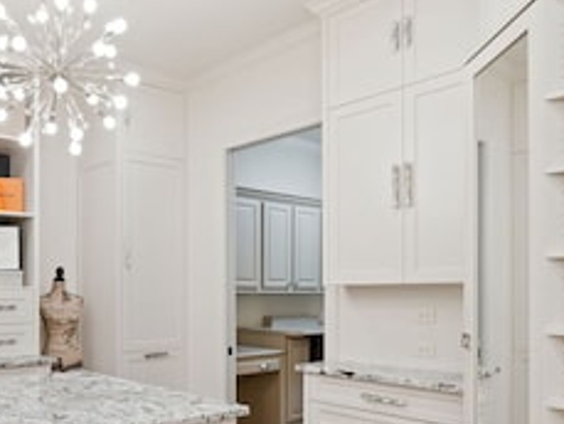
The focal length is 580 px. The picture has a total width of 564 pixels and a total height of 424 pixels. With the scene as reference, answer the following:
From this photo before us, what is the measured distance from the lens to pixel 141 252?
13.7ft

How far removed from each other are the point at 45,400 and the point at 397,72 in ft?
7.85

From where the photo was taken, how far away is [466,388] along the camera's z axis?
8.19 ft

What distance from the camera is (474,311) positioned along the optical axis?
2484mm

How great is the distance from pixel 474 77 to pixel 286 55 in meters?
1.75

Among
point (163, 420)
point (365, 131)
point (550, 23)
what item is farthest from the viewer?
point (365, 131)

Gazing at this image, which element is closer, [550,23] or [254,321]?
[550,23]

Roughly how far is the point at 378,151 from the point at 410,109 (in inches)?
9.9

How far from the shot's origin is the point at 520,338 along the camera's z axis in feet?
7.03

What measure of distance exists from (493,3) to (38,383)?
2.42 meters

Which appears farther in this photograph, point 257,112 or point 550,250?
point 257,112

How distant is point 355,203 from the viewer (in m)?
3.35

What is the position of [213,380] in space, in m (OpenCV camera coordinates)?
(-0.55, 1.27, 4.13)

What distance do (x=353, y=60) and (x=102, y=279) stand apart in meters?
2.27

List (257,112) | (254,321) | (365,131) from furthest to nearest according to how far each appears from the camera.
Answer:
(254,321) > (257,112) > (365,131)

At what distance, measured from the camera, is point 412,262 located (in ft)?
10.2

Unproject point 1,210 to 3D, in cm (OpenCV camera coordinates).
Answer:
(-179, -1, 338)

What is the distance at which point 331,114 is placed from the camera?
350 centimetres

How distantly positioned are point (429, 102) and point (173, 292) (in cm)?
225

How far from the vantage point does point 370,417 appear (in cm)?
300

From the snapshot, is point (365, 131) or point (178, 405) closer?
point (178, 405)

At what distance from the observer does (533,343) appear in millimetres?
2019

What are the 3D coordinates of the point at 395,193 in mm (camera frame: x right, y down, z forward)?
(525, -63, 3217)
